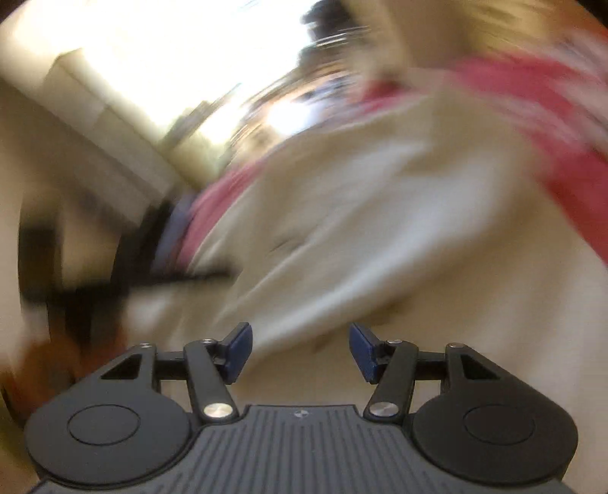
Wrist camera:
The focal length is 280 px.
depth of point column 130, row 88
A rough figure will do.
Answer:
About 152 centimeters.
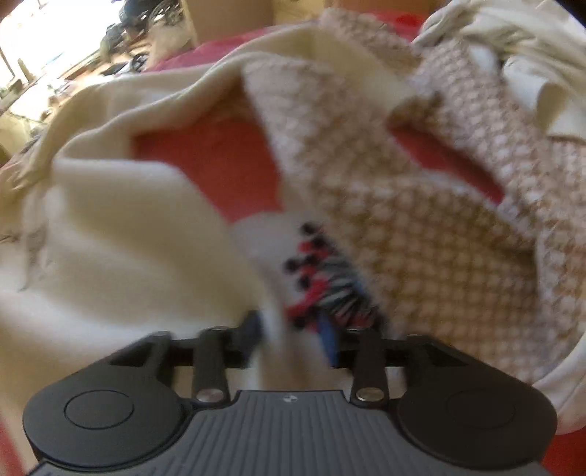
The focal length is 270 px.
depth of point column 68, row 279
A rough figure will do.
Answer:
About 15 centimeters.
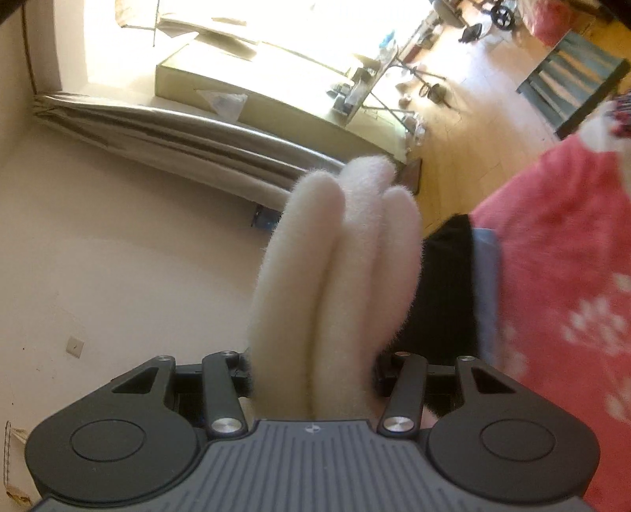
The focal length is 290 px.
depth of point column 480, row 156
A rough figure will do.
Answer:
About 109 centimeters.
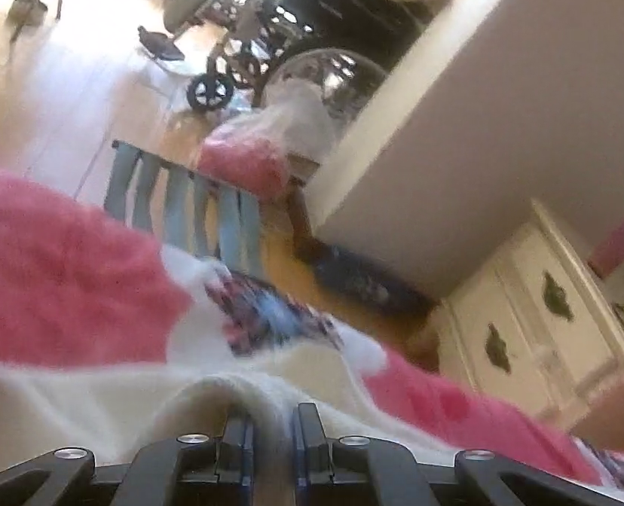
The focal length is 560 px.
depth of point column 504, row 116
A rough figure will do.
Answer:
About 135 centimeters.
